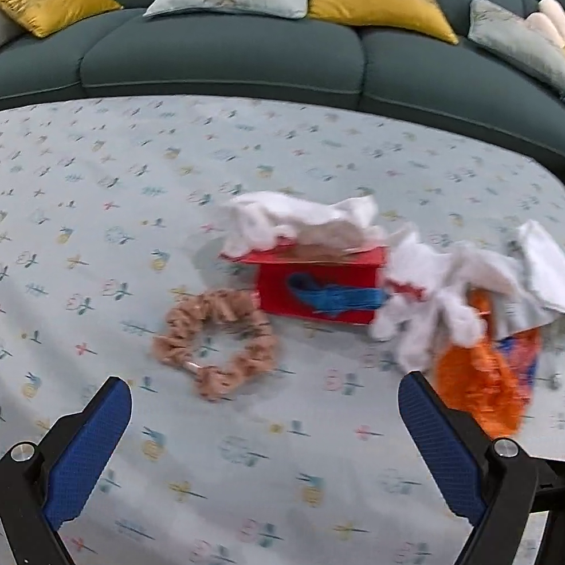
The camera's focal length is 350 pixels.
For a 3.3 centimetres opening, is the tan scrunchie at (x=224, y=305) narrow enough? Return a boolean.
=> false
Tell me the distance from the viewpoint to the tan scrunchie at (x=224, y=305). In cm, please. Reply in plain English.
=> Seen from the camera, the tan scrunchie at (x=224, y=305) lies at a depth of 23 centimetres.
